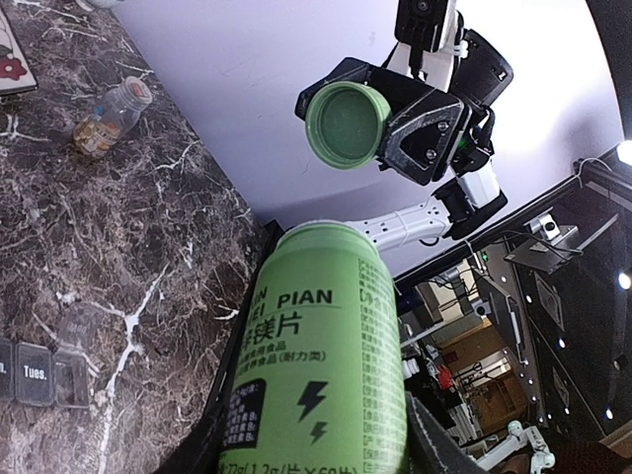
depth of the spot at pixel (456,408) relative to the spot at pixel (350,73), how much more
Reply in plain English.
The spot at pixel (456,408) sits 3085 mm further back.

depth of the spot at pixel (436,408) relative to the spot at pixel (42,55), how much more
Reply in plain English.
The spot at pixel (436,408) sits 2856 mm further back.

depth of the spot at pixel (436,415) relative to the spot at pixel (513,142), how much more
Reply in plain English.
The spot at pixel (436,415) sits 2537 mm further back.

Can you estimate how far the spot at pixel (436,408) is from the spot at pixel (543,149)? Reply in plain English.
3330 mm

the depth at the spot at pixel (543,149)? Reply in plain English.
Its depth is about 644 mm.

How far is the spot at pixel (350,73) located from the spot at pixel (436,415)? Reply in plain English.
Best guess: 3867 mm.

